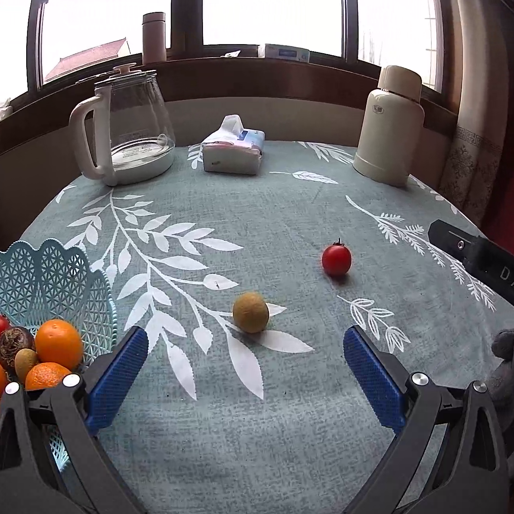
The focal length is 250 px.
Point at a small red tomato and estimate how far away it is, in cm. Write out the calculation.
Location: (337, 257)
Endpoints: (326, 247), (346, 272)
Span in pixels = √((346 - 326)² + (272 - 247)²) = 32 px
Physical span ≈ 2.9 cm
Depth = focal length · physical span / span in pixels = 250 · 2.9 / 32 = 22.7 cm
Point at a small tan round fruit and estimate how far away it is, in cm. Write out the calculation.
Location: (249, 307)
Endpoints: (247, 292), (253, 332)
Span in pixels = √((253 - 247)² + (332 - 292)²) = 40 px
Physical span ≈ 2.9 cm
Depth = focal length · physical span / span in pixels = 250 · 2.9 / 40 = 18.1 cm
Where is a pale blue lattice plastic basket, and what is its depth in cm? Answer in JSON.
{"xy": [84, 302], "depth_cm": 16.0}
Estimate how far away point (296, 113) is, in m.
0.58
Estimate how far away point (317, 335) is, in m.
0.17
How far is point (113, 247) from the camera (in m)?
0.24
